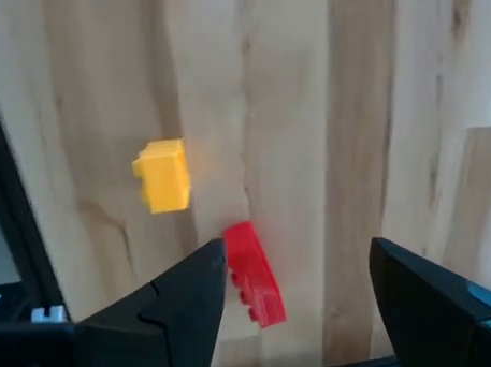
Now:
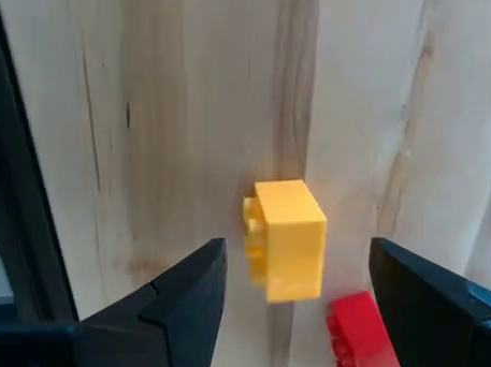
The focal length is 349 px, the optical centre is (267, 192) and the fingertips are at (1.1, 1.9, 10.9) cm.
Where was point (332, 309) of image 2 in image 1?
[224, 234]
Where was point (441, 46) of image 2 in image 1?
[256, 40]
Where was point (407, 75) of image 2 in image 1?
[237, 62]
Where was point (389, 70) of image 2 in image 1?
[224, 60]
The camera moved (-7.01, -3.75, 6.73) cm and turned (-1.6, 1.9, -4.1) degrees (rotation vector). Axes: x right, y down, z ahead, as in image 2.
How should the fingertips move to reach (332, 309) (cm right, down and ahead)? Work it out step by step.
Same point in image 1: (224, 234)
Lens distortion: small
With the camera's turn undone = (224, 234) rotated by (1.6, -1.9, 4.1) degrees = (210, 221)
Disparity in x = 210 - 332 = -122 px
Pixels from centre = 210 - 267 = -57 px
Depth = (focal length * move right - pixels from centre * move ahead) / disparity = (349 * (-7.01) - (-57) * 6.73) / (-122) = (-2446.49 - (-383.61)) / (-122) = -2062.88 / (-122) = 16.9 cm
Right of the camera = (x - centre x) * depth / focal length = (332 - 267) * 16.9 / 349 = 3.1 cm
Down from the camera = (y - centre y) * depth / focal length = (309 - 192) * 16.9 / 349 = 5.7 cm
Offset = (right, down, depth) - fingertips = (3.1, 5.7, 16.9) - (1.1, 1.9, 10.9) = (2.0, 3.8, 6.0) cm
Between the fingers? no
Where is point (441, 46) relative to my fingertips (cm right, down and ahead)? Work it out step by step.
Same point in image 1: (256, 40)
Lens distortion: small
With the camera's turn undone = (256, 40) rotated by (1.6, -1.9, 4.1) degrees = (256, 27)
Disparity in x = 256 - 441 = -185 px
Pixels from centre = 256 - 267 = -11 px
Depth = (focal length * move right - pixels from centre * move ahead) / disparity = (349 * (-7.01) - (-11) * 6.73) / (-185) = (-2446.49 - (-74.03)) / (-185) = -2372.46 / (-185) = 12.8 cm
Right of the camera = (x - centre x) * depth / focal length = (441 - 267) * 12.8 / 349 = 6.4 cm
Down from the camera = (y - centre y) * depth / focal length = (46 - 192) * 12.8 / 349 = -5.4 cm
Offset = (right, down, depth) - fingertips = (6.4, -5.4, 12.8) - (1.1, 1.9, 10.9) = (5.3, -7.3, 1.9) cm
Between the fingers? no
